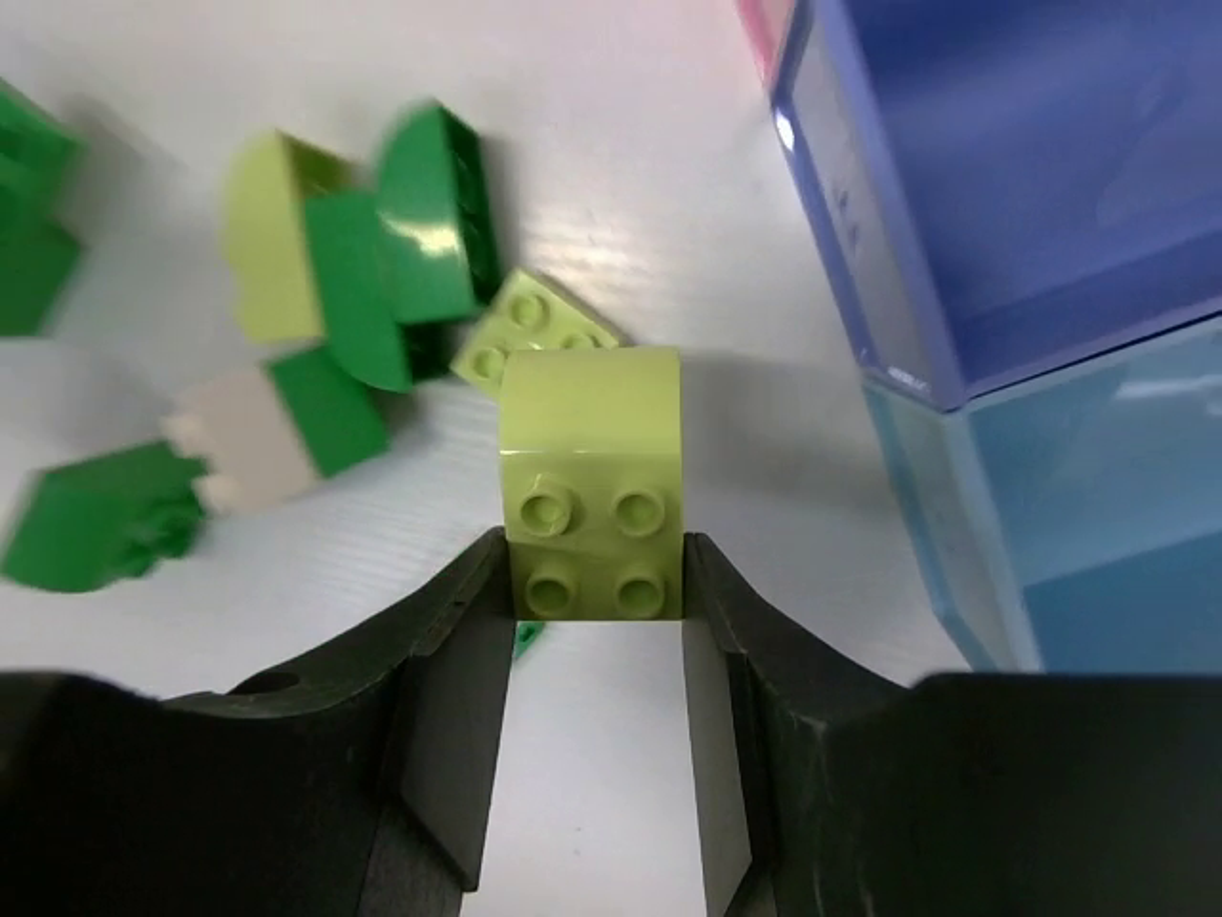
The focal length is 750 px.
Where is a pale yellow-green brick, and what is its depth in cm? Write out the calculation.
Position in the image: (592, 419)
Opposite edges: (589, 351), (594, 620)
Apparent size = √((594 - 589)² + (620 - 351)²) = 269 px
True size ≈ 4.8 cm
Depth = focal length · true size / apparent size = 750 · 4.8 / 269 = 13.4 cm
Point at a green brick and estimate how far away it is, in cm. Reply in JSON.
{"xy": [104, 516], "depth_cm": 18.6}
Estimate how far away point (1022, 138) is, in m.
0.182
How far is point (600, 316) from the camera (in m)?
0.203
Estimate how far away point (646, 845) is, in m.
0.233
